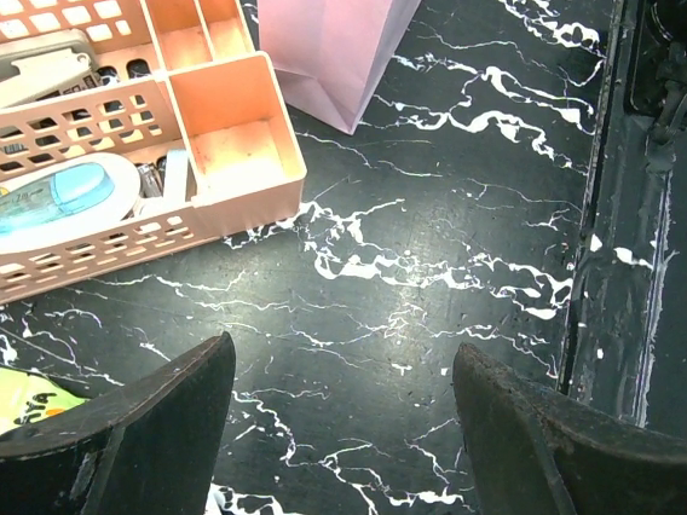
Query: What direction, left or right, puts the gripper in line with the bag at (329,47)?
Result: Left.
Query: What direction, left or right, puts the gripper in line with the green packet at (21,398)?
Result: Left.
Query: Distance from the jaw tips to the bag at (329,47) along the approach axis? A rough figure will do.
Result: 23 cm.
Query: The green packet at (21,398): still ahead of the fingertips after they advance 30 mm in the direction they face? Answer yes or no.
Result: Yes.
